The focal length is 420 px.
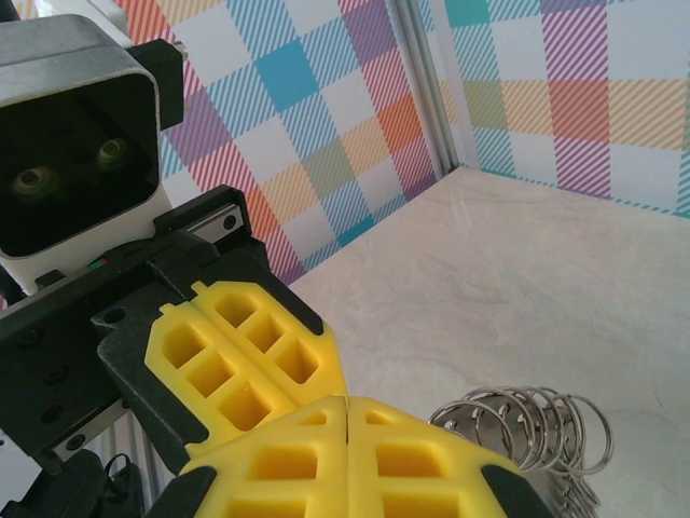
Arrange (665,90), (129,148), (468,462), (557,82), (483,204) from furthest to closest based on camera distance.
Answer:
(483,204) → (557,82) → (665,90) → (129,148) → (468,462)

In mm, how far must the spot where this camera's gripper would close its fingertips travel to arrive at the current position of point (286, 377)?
26

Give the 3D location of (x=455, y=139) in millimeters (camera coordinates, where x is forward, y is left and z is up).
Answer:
(860, -235, 245)

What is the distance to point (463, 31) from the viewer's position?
0.683 metres

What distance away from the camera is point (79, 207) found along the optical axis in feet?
0.334

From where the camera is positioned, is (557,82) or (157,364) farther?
(557,82)

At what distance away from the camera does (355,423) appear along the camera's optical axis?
0.254 feet

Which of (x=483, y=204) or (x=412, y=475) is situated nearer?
(x=412, y=475)

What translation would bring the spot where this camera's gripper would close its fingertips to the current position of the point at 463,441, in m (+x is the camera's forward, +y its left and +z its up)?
(-0.022, -0.019, 0.005)

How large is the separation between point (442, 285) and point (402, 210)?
0.242m

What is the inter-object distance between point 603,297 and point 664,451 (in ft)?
0.599

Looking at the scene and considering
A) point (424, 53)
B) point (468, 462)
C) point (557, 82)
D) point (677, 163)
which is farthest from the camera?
point (424, 53)

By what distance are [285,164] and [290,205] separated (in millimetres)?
75

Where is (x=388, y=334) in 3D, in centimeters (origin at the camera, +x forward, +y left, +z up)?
(56.7, -6.5, -9.8)

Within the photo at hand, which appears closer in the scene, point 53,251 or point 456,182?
point 53,251

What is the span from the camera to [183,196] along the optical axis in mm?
675

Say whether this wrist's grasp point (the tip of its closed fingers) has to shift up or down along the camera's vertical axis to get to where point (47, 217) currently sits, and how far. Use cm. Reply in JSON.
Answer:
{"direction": "up", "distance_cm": 4.5}

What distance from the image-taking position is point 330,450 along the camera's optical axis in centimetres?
6.9

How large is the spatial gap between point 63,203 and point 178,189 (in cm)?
60.8

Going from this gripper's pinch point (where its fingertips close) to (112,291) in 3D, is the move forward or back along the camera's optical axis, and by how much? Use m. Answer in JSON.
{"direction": "forward", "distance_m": 0.029}

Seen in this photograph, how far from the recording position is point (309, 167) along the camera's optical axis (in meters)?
0.766

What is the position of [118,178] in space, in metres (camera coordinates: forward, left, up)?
(0.105, 0.055, 0.020)

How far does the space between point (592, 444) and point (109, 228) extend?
0.415 metres

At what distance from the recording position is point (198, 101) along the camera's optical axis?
2.097 ft

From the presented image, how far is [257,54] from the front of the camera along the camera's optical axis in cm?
65.7

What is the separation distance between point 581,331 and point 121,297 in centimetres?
47.3

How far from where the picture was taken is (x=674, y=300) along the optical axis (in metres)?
0.446
